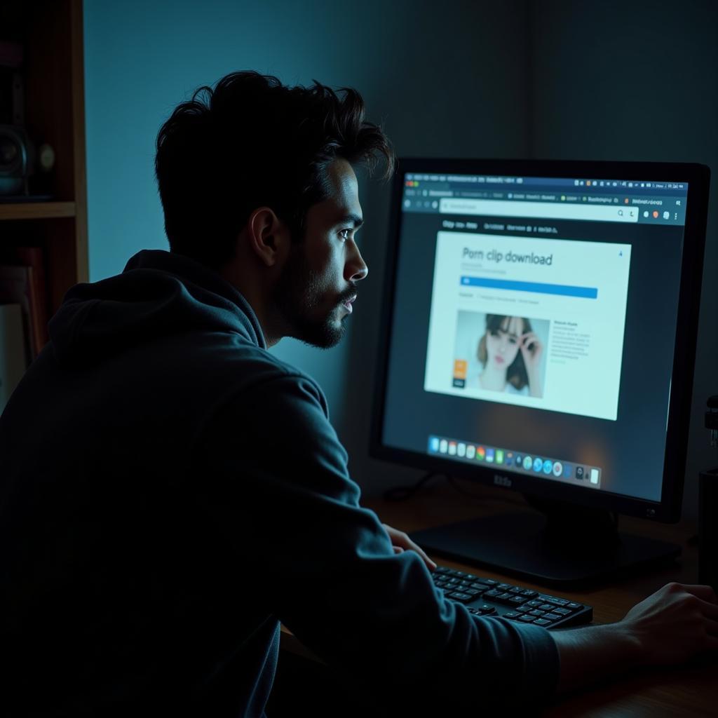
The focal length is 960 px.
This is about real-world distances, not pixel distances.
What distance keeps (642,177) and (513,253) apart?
218 millimetres

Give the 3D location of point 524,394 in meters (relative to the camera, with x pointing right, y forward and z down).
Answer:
(0.25, 1.44, 0.05)

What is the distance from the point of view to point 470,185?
4.90 feet

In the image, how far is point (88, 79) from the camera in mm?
1362

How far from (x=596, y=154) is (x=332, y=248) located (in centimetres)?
78

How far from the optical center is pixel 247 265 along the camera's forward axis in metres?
1.14

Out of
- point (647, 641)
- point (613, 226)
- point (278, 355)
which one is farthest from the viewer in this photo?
point (278, 355)

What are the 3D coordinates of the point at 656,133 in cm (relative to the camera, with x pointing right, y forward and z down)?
(52, 168, -39)

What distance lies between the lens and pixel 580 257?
138cm

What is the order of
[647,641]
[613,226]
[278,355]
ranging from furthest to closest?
[278,355] → [613,226] → [647,641]

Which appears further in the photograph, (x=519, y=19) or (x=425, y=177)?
(x=519, y=19)

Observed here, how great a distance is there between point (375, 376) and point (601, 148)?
2.01 ft

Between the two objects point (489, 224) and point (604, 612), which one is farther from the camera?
point (489, 224)

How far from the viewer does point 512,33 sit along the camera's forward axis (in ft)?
6.07

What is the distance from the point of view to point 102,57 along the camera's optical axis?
1.37 metres

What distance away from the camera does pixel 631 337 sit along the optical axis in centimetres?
133

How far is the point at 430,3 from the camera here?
5.76 feet

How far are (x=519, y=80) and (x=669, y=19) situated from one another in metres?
0.32

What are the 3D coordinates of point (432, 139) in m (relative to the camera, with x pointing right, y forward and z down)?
(0.14, 1.80, -0.41)

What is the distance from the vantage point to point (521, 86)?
1875 mm

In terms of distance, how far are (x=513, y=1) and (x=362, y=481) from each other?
962mm

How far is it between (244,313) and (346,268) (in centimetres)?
21

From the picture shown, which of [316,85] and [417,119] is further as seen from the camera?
[417,119]
